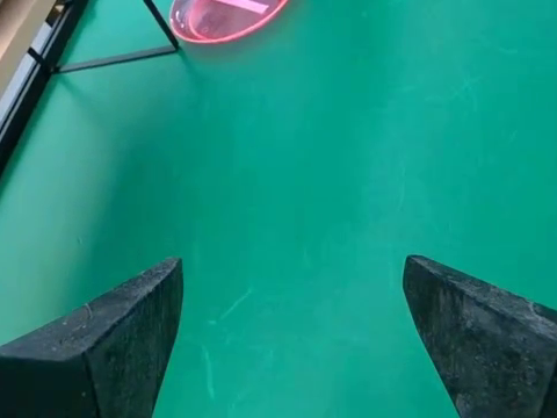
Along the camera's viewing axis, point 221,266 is 29cm out.
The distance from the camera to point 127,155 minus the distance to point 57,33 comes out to -13cm.
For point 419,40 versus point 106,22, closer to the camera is point 419,40.
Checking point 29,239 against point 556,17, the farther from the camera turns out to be point 29,239.
